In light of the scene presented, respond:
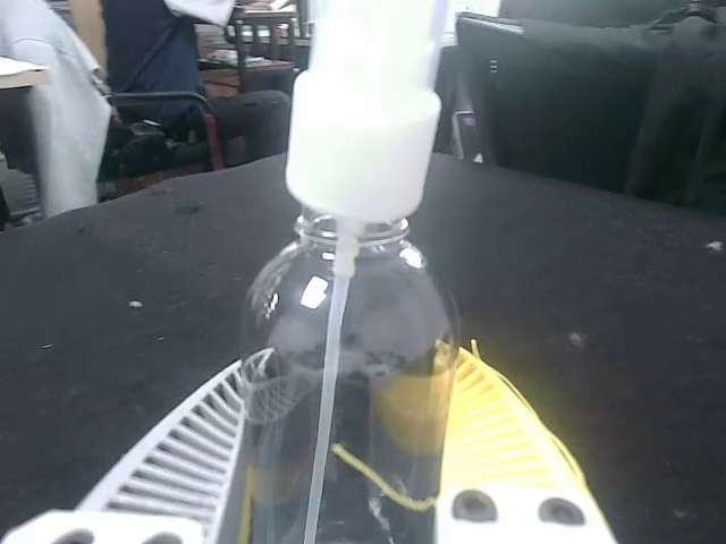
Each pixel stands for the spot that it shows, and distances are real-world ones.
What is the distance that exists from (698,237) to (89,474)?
381mm

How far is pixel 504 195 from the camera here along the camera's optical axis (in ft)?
1.361

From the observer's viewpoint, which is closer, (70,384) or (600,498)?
(600,498)

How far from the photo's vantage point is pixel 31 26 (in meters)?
1.202

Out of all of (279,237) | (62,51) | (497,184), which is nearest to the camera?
(279,237)

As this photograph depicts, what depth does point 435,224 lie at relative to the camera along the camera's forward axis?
1.195 feet

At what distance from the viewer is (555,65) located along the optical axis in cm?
42.1

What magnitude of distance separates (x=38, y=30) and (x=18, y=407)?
1334mm

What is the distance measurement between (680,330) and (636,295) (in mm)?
32

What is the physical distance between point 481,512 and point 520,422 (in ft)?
0.081

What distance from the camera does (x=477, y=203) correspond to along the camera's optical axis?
0.400 metres

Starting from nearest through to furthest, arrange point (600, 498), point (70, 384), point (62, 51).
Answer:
1. point (600, 498)
2. point (70, 384)
3. point (62, 51)

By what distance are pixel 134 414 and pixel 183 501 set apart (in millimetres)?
130

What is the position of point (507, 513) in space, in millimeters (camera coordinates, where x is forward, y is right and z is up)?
(74, 22, -35)

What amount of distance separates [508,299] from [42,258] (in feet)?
0.877

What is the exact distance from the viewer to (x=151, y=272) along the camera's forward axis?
0.950 feet

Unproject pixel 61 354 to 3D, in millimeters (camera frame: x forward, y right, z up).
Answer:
(226, -126, -39)

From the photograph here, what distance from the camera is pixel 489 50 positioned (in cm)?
46.4

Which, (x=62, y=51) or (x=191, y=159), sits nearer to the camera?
(x=62, y=51)

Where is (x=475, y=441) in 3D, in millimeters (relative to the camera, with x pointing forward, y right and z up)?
(94, 23, -32)

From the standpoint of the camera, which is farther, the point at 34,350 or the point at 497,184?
the point at 497,184

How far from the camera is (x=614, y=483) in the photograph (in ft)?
0.580

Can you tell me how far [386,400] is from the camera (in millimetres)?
89
